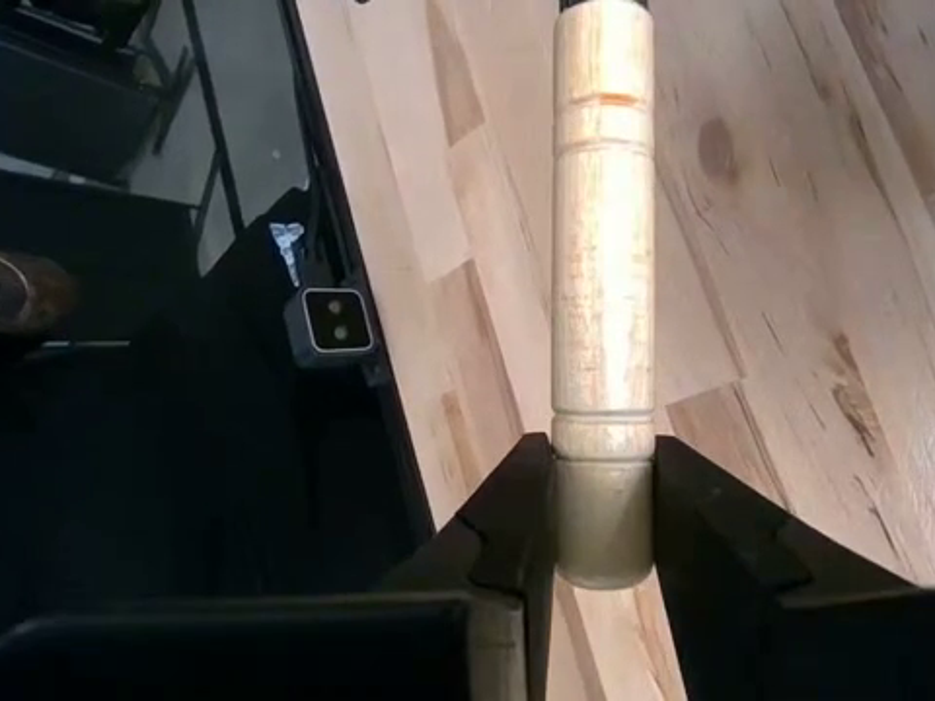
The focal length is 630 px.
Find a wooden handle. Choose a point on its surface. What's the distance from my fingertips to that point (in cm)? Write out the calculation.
Where the fingertips would meet: at (611, 459), depth: about 10.9 cm
Wooden handle: at (604, 32), depth: about 10.0 cm
Ahead = object depth - fingertip depth = 10.0 - 10.9 = -0.9 cm
Right of the fingertips: about -0.2 cm
Down from the fingertips: about -7.0 cm
Total distance = sqrt(ahead^2 + right^2 + down^2) = sqrt((-0.9)^2 + (-0.2)^2 + (-7.0)^2) = 7.1 cm
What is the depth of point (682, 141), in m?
0.293
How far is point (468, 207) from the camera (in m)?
0.376
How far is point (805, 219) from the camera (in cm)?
26.2
